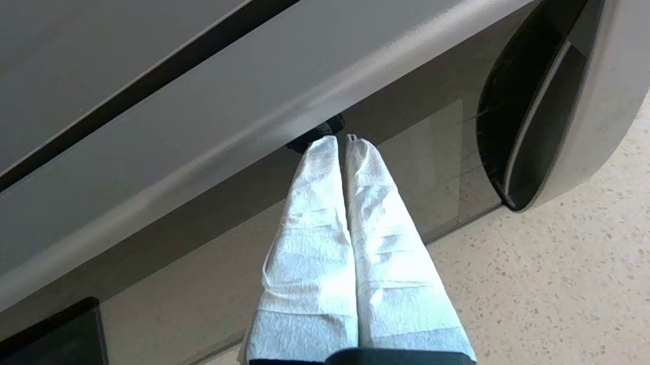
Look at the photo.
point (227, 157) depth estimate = 4.1 in
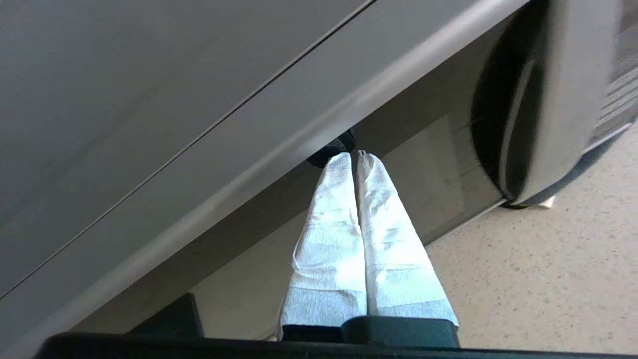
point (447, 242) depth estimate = 13.5 in
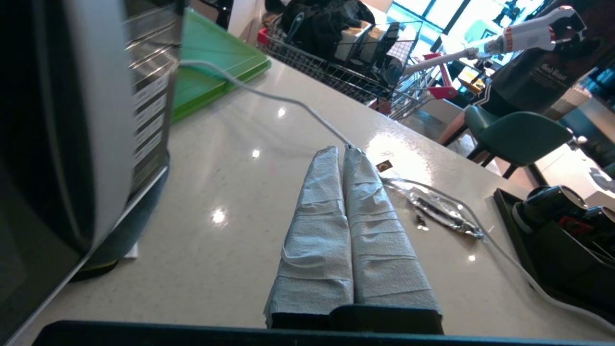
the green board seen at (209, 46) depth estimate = 26.4 in
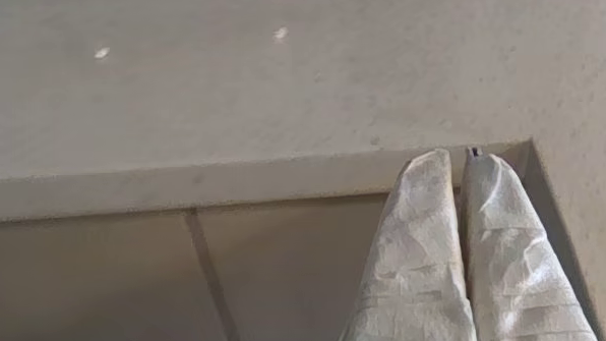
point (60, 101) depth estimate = 17.7 in
